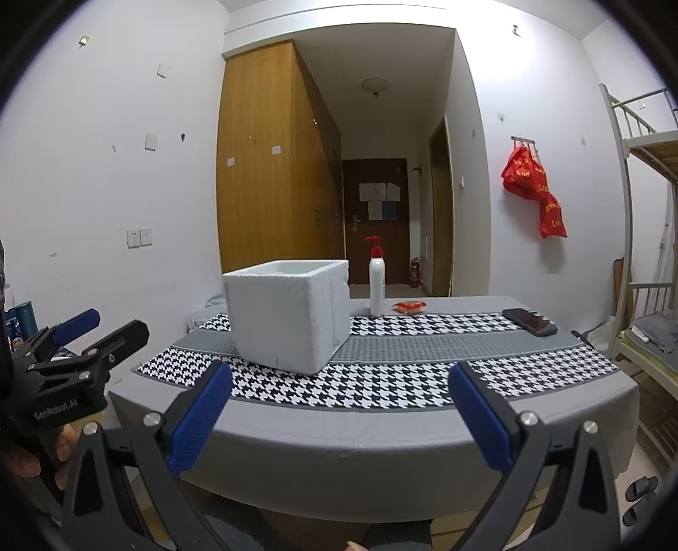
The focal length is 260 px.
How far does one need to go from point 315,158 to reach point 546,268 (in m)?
2.166

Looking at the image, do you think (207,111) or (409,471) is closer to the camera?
(409,471)

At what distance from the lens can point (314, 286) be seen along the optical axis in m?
0.374

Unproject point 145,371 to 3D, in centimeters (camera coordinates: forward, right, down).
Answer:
(38.1, -37.7, 16.1)

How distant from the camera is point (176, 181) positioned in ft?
4.085

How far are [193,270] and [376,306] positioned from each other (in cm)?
133.4

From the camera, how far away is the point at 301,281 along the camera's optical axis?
1.187 ft

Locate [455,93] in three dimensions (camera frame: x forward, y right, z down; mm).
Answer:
(1509, 947, -1592)

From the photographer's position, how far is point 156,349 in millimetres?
1124

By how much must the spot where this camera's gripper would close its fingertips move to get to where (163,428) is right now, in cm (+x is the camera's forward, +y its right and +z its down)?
(-6.8, -5.8, 0.9)

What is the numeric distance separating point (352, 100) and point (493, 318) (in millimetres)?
3157

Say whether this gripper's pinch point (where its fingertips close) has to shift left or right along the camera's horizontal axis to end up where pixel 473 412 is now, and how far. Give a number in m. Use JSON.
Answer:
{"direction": "right", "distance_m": 0.051}

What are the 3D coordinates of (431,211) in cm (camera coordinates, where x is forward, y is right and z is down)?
(301.8, 114.9, -96.8)

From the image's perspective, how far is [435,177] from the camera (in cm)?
272.8

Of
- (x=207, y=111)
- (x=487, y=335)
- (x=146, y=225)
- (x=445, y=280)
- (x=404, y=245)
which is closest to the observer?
(x=487, y=335)

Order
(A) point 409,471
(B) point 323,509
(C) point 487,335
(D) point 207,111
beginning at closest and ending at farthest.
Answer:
1. (A) point 409,471
2. (B) point 323,509
3. (C) point 487,335
4. (D) point 207,111

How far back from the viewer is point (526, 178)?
3.744 ft

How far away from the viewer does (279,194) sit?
63.98 inches

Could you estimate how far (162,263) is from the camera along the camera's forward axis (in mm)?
1198

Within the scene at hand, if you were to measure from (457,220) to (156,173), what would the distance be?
7.421 feet

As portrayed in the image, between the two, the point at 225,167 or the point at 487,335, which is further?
the point at 225,167

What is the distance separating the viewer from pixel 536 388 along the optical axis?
0.952 feet

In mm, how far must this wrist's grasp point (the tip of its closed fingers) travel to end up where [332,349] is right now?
331

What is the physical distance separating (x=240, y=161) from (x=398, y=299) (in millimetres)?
1529

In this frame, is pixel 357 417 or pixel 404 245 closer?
pixel 357 417

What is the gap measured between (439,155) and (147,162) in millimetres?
2905

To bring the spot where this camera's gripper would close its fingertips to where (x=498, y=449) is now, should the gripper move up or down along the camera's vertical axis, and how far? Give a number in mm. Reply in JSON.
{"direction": "down", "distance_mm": 17}
